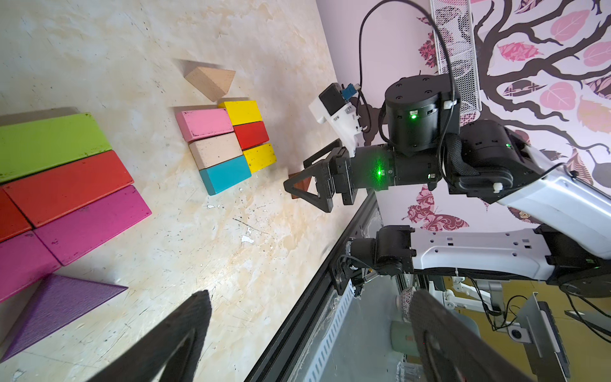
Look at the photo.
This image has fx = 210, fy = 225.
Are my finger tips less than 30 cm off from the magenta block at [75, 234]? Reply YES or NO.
YES
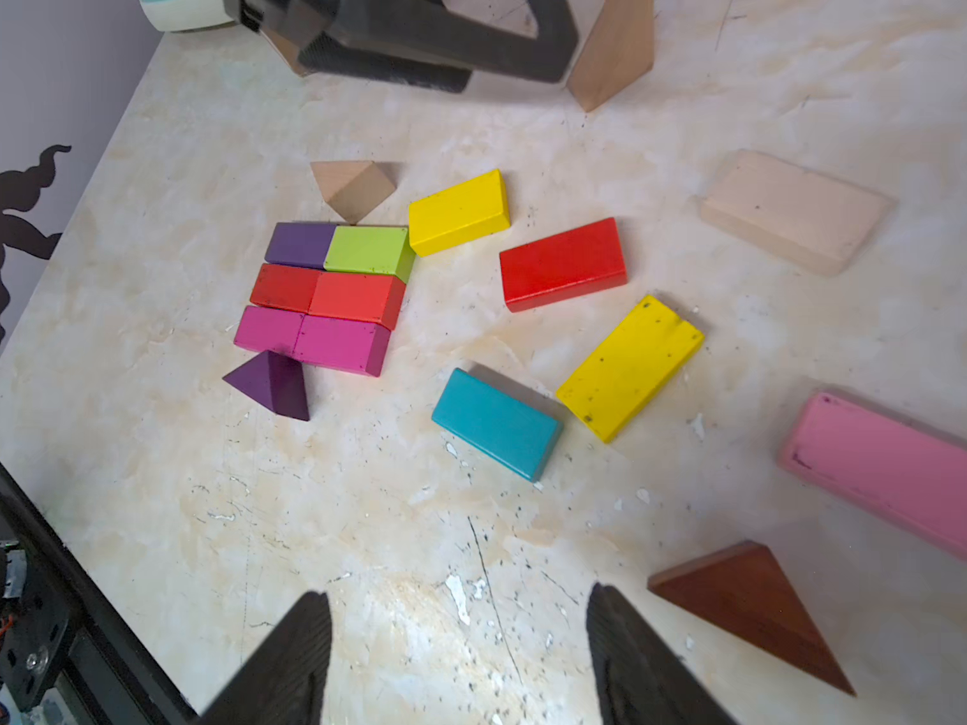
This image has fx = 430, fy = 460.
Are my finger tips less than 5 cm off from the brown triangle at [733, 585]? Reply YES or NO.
NO
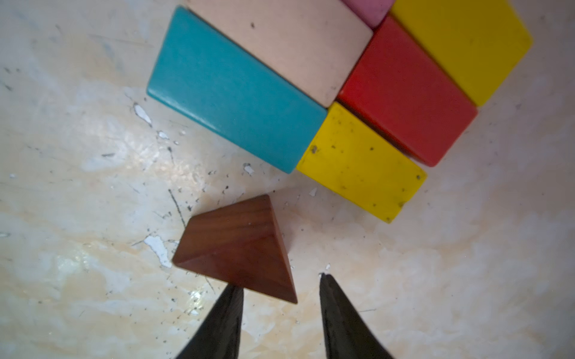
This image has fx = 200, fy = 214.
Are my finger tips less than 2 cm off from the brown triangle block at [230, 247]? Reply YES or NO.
NO
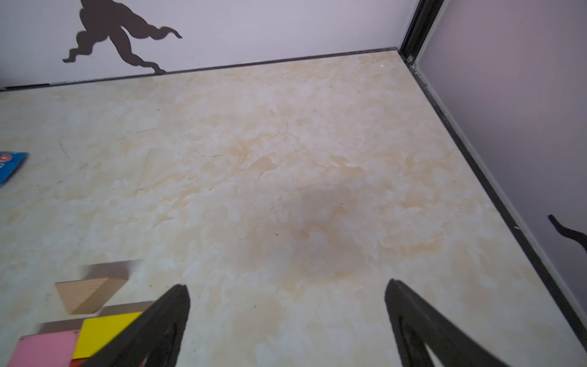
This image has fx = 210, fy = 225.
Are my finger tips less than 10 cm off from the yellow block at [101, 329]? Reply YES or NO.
NO
